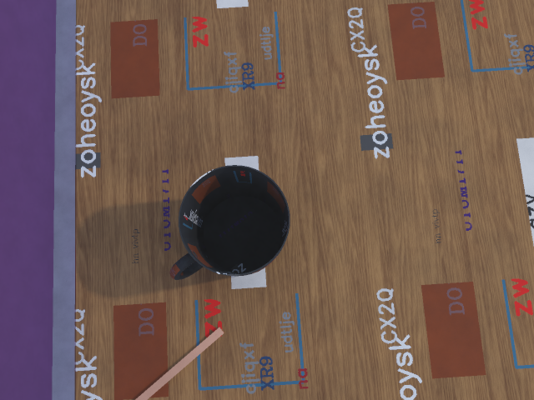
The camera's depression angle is 80 degrees.
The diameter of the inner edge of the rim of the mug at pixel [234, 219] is 9.3 cm.
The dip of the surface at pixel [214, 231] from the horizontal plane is 0 degrees.
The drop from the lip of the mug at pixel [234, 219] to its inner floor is 12.2 cm.
